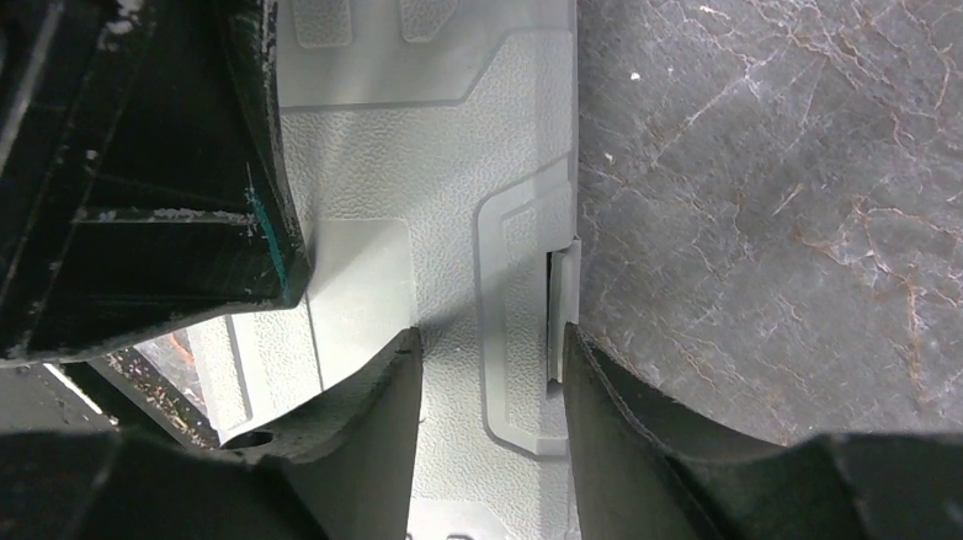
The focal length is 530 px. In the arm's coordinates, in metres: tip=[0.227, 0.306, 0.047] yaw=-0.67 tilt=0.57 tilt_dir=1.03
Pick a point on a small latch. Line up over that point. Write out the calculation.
Small latch: at (563, 308)
Where the gripper would land: (491, 336)
Gap right in the image ≈ 0.020 m
Gap up in the image ≈ 0.007 m
Image right, in the arm's axes = (cos(yaw), sin(yaw)) = (cos(-0.67), sin(-0.67)) = (0.784, -0.621)
Image up, in the arm's axes = (-sin(yaw), cos(yaw)) = (0.621, 0.784)
Move = gap right × image right + gap up × image up = 0.020 × (0.784, -0.621) + 0.007 × (0.621, 0.784) = (0.020, -0.007) m
New position = tip + move = (0.227, 0.306) + (0.020, -0.007) = (0.247, 0.299) m
Length of the move = √(0.020² + (-0.007)²) = 0.021 m
Already lined up (within 0.02 m)? 0.021 ≥ 0.02, so no
